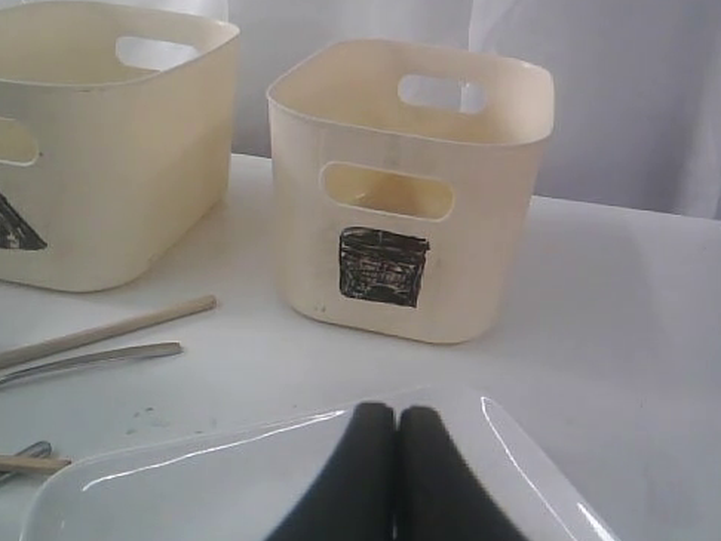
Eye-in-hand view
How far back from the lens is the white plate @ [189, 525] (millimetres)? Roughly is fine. 350 mm
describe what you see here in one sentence two cream plastic bins with black marks on their fronts sit on a white table, with a white tray in front and some wooden sticks and metal utensils on the left.
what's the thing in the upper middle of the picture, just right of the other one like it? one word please bin
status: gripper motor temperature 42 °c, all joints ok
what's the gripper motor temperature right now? 42 °c
